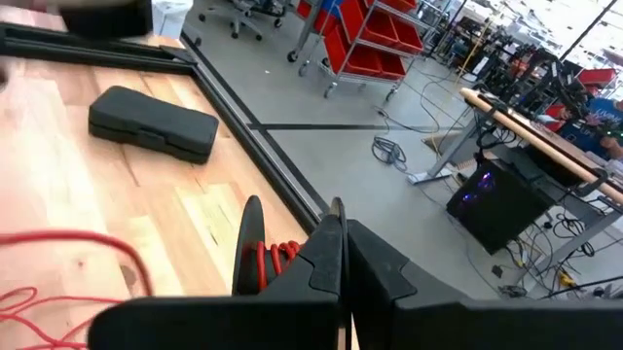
Q1. Determine the distance from the dark rectangular case @ [154, 122] to the spot at pixel [227, 253]. (in feet) Use a full sentence.
A1. The Euclidean distance from the dark rectangular case @ [154, 122] to the spot at pixel [227, 253] measures 0.7 feet.

Q2. Range to the dark rectangular case @ [154, 122], in feet? Use a full sentence.
A2. The depth of the dark rectangular case @ [154, 122] is 1.4 feet.

Q3. Is the spot at pixel [313, 266] further back in the scene than the spot at pixel [604, 171]? Yes or no?
A3. no

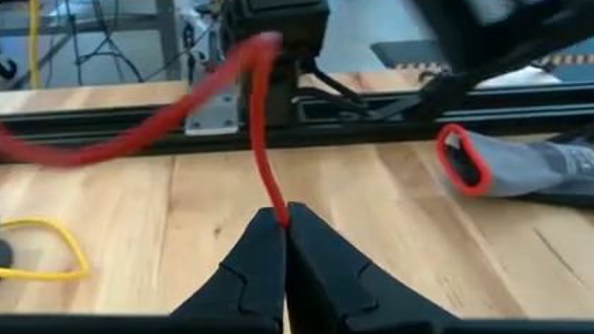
Q4. Determine the distance from the spot at pixel [223, 199] to the spot at pixel [102, 167]. (in feet) Use a full sentence.
A4. The Euclidean distance from the spot at pixel [223, 199] to the spot at pixel [102, 167] measures 0.4 feet.

Q5. Range to the spot at pixel [223, 199], in feet? Use a full sentence.
A5. The depth of the spot at pixel [223, 199] is 1.2 feet.

Q6. Is the spot at pixel [44, 189] further back in the scene than the spot at pixel [255, 223]? Yes or no?
A6. yes

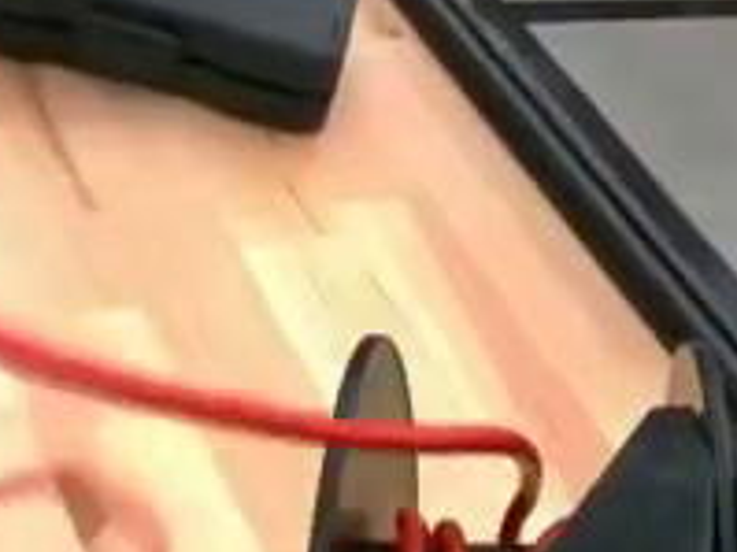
Q7. Determine the distance from the spot at pixel [375, 57] to the spot at pixel [72, 183]. (in feet) Use a full sentence.
A7. The Euclidean distance from the spot at pixel [375, 57] to the spot at pixel [72, 183] measures 0.5 feet.

Q8. Range to the spot at pixel [72, 183], in feet? Use a full sentence.
A8. The depth of the spot at pixel [72, 183] is 1.5 feet.

Q9. Is the spot at pixel [109, 1] further back in the scene than the spot at pixel [612, 94]? Yes or no?
A9. no

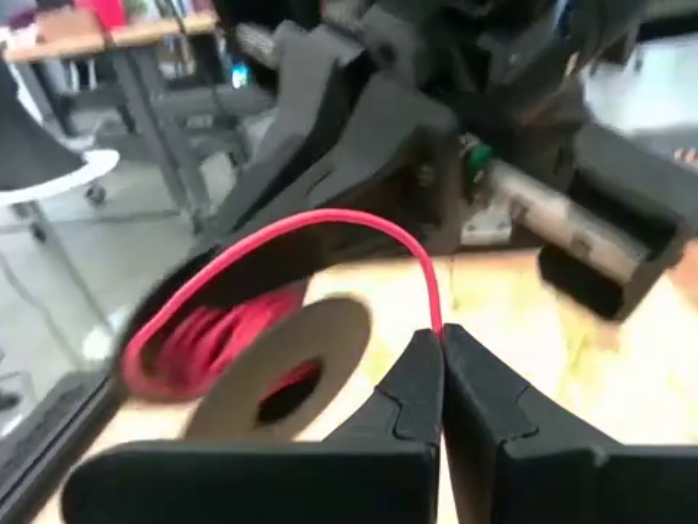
Q10. Determine the distance from the reel @ [268, 370] to the spot at pixel [444, 256]. (in feet) Use a full sentence.
A10. The Euclidean distance from the reel @ [268, 370] to the spot at pixel [444, 256] measures 1.2 feet.

Q11. Range to the reel @ [268, 370], in feet? Use a full sentence.
A11. The depth of the reel @ [268, 370] is 0.4 feet.

Q12. Is the spot at pixel [444, 256] further back in the scene than the spot at pixel [644, 390]? Yes or no?
A12. yes

